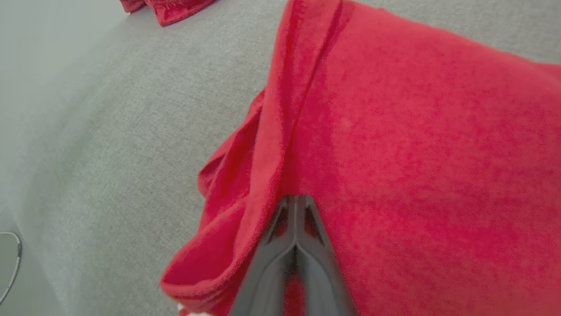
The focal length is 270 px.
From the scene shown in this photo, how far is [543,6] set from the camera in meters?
0.127

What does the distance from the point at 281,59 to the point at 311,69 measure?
0.014 meters

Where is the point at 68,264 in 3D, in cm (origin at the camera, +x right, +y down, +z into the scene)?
(-12.5, 6.3, 15.8)

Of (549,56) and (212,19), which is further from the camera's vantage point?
(212,19)

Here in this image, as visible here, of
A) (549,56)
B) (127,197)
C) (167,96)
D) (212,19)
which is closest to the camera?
(549,56)

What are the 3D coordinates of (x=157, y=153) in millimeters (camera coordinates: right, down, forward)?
(-80, -3, 182)

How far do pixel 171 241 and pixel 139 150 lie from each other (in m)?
0.087

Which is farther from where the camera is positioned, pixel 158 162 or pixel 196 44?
pixel 196 44

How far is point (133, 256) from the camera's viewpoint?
0.457 feet

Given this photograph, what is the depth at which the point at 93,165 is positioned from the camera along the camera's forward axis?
208 mm

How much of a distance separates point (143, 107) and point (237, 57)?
0.085 meters

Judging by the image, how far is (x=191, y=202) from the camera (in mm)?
143

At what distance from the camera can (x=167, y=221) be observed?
14.3 cm

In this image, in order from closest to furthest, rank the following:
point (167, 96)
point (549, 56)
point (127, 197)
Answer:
point (549, 56) < point (127, 197) < point (167, 96)

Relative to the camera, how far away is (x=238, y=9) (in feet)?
0.877

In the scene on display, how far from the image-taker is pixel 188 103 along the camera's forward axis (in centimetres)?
20.3

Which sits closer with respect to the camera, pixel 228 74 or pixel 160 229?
pixel 160 229

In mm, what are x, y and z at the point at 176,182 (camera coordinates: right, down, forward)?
(-60, 14, 157)

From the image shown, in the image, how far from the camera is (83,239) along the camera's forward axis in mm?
165

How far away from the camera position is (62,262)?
0.162 meters

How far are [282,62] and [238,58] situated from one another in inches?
3.91

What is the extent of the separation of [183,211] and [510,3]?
20.1 centimetres

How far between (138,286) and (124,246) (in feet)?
0.093
